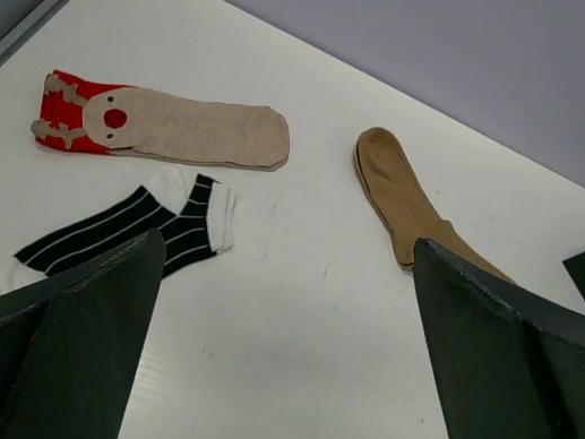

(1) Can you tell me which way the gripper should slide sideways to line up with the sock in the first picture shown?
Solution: left
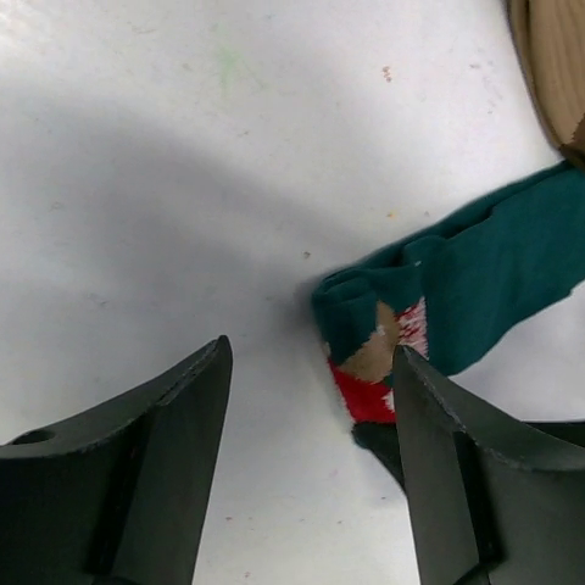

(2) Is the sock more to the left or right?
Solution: right
